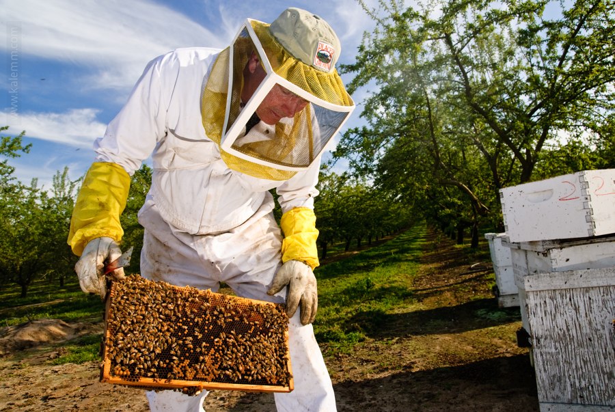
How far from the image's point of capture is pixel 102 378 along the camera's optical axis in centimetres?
159

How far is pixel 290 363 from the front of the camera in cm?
208

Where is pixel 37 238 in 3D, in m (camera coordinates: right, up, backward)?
(-8.99, -1.09, -13.58)

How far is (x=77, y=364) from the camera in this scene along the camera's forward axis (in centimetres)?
554

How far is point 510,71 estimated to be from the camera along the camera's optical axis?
8648 mm

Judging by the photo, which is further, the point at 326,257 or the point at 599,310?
the point at 326,257

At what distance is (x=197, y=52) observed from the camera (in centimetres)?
238

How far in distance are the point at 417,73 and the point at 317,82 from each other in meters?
7.79

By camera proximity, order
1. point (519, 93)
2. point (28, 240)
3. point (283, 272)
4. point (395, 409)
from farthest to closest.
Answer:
point (28, 240) → point (519, 93) → point (395, 409) → point (283, 272)

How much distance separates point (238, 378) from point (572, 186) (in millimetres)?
2858

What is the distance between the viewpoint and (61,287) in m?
18.2

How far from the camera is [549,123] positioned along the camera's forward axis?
7.44m

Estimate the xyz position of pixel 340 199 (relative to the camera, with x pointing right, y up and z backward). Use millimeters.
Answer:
(1630, 302, -20062)

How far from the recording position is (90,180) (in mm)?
2139

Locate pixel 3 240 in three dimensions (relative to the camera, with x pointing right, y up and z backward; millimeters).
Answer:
(-9696, -1091, -13023)

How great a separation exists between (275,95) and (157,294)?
44.9 inches

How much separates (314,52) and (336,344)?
14.9 ft

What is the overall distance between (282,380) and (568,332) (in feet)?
7.76

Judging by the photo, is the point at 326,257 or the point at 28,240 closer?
the point at 28,240

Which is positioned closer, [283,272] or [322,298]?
[283,272]

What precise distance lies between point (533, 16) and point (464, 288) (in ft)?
18.9

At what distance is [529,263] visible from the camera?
146 inches

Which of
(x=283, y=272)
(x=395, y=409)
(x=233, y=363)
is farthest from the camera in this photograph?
(x=395, y=409)
